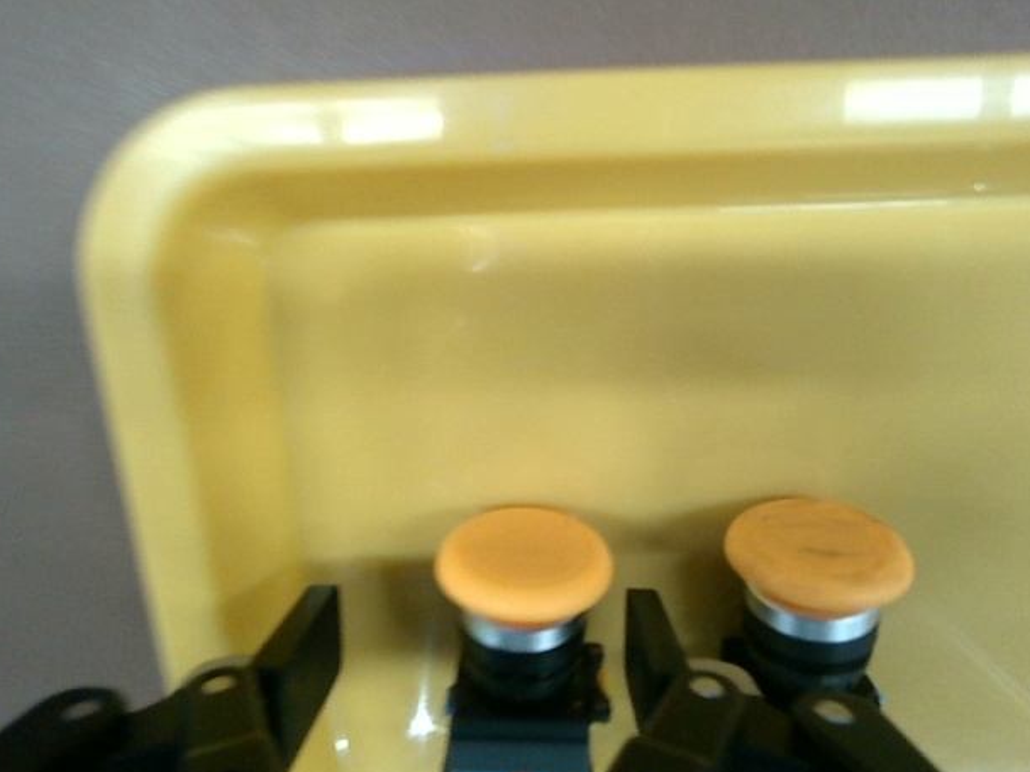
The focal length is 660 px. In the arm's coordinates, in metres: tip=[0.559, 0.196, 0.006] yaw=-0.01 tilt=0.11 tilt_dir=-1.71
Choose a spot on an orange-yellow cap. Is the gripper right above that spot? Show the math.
Orange-yellow cap: at (524, 567)
Going straight down, the gripper lands at: (488, 618)
Error right in the picture ≈ 0.010 m
Error up in the picture ≈ 0.022 m
Picture right, in the arm's axes = (cos(yaw), sin(yaw)) = (cos(-0.01), sin(-0.01)) = (1.000, -0.010)
Picture up, in the arm's axes = (-sin(yaw), cos(yaw)) = (0.010, 1.000)
Move = error right · picture right + error up · picture up = 0.010 · (1.000, -0.010) + 0.022 · (0.010, 1.000) = (0.010, 0.022) m
New position = tip + move = (0.559, 0.196) + (0.010, 0.022) = (0.569, 0.218) m
Length of the move = √(0.010² + 0.022²) = 0.024 m
Lined up (within 0.02 m)? 0.024 ≥ 0.02, so no
